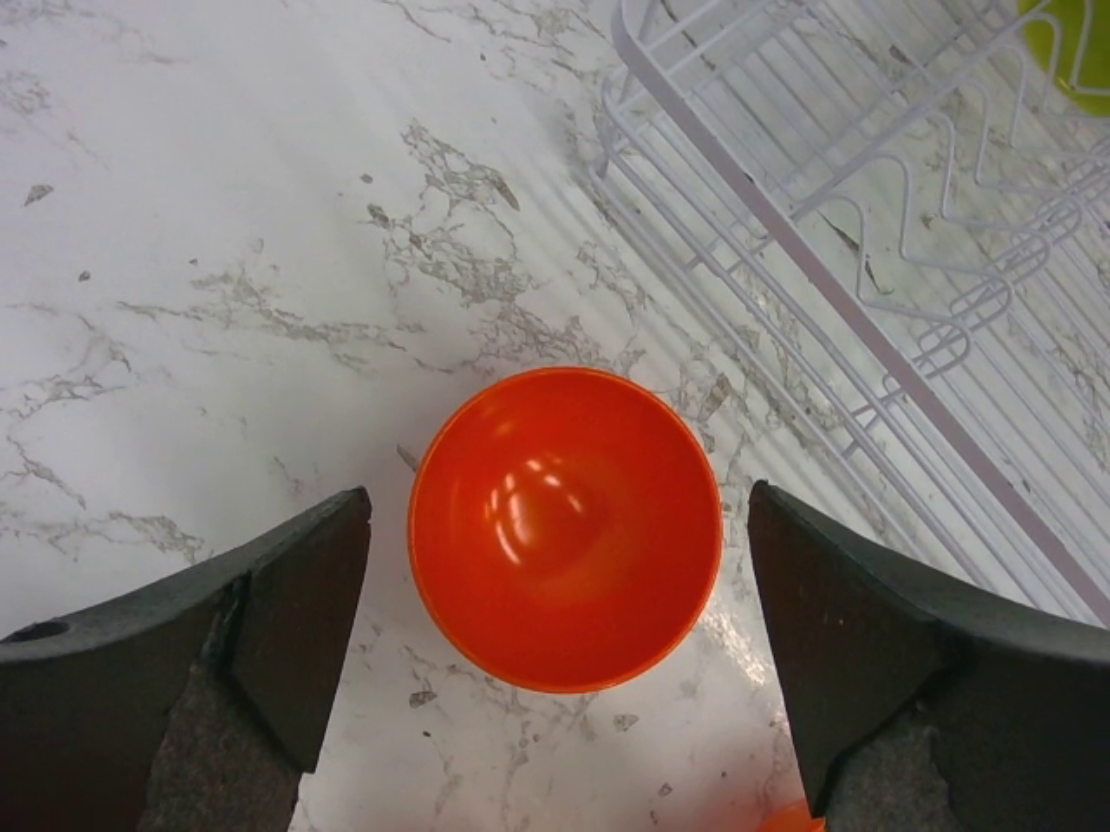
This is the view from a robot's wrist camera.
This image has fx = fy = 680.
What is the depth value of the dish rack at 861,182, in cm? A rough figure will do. About 36 centimetres from the camera.
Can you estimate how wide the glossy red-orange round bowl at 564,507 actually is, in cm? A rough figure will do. 11 centimetres wide.
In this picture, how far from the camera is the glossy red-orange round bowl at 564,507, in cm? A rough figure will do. 27 centimetres or so.
